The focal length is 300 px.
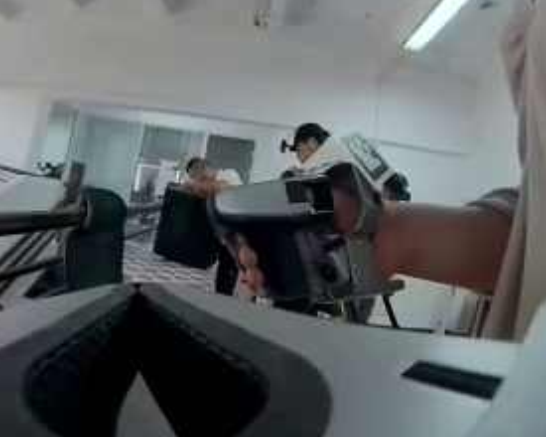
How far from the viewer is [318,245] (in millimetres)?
292

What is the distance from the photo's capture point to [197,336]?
84 mm

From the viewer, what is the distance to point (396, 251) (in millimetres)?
304

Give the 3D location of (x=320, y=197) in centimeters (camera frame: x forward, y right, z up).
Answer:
(27.6, 4.1, 1.7)

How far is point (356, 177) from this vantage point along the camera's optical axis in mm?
282

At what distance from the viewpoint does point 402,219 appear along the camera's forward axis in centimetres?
30.5

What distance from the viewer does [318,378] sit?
69 mm

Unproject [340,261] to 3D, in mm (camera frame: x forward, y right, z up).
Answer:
(285, 59, -37)

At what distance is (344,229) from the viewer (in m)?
0.29

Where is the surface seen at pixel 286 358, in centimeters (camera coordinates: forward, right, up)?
(7.5, 0.5, -3.3)

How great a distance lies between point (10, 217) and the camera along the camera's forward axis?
605 millimetres

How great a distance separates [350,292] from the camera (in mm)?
282
